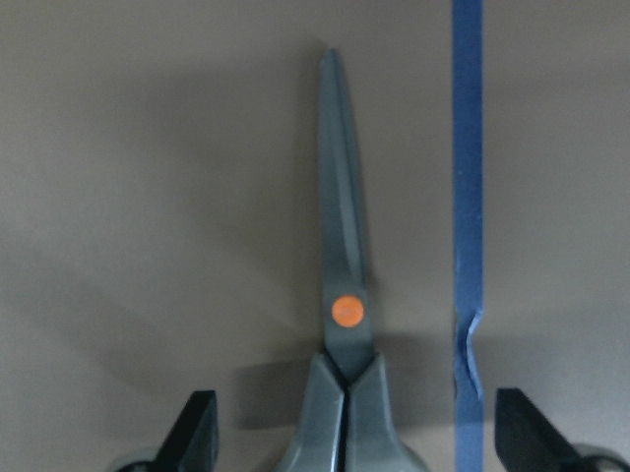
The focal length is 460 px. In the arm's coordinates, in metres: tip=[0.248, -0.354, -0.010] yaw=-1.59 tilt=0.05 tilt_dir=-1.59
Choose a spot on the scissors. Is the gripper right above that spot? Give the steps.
Scissors: at (346, 433)
Where the gripper would land: (352, 400)
Error right in the image ≈ -0.003 m
Error up in the image ≈ -0.003 m
Image right, in the arm's axes = (cos(yaw), sin(yaw)) = (cos(-1.59), sin(-1.59)) = (-0.019, -1.000)
Image up, in the arm's axes = (-sin(yaw), cos(yaw)) = (1.000, -0.019)
Move = error right * image right + error up * image up = -0.003 * (-0.019, -1.000) + (-0.003) * (1.000, -0.019) = (-0.003, 0.003) m
Goal = tip + move = (0.248, -0.354) + (-0.003, 0.003) = (0.245, -0.351) m
Distance to move = sqrt((-0.003)^2 + 0.003^2) = 0.004 m
Lined up (within 0.02 m)? 0.004 < 0.02, so yes
